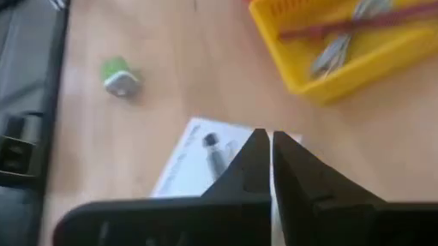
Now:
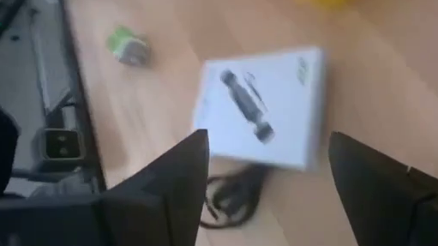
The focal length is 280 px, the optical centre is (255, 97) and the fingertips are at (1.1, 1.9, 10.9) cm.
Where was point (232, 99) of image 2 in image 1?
[209, 162]
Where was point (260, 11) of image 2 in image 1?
[254, 85]
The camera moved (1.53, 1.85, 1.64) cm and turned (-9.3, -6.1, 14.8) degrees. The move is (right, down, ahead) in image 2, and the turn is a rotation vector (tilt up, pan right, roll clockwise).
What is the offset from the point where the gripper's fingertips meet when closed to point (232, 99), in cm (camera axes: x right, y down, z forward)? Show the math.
Same point in image 1: (209, 162)
Lens distortion: small
Corrected for the turn = (209, 162) rotated by (9.3, 6.1, -14.8) degrees = (251, 121)
Shift in y = 121 - 99 = 22 px
Pixels from centre = 121 - 97 = 24 px
Depth = (focal length * move down - pixels from centre * move ahead) / shift = (280 * 1.85 - 24 * 1.64) / 22 = (518 - 39.36) / 22 = 478.64 / 22 = 21.8 cm
Right of the camera = (x - centre x) * depth / focal length = (232 - 255) * 21.8 / 280 = -1.8 cm
Down from the camera = (y - centre y) * depth / focal length = (99 - 97) * 21.8 / 280 = 0.2 cm
Offset = (right, down, depth) - fingertips = (-1.8, 0.2, 21.8) - (1.1, 1.9, 10.9) = (-2.9, -1.7, 10.9) cm
Between the fingers? no
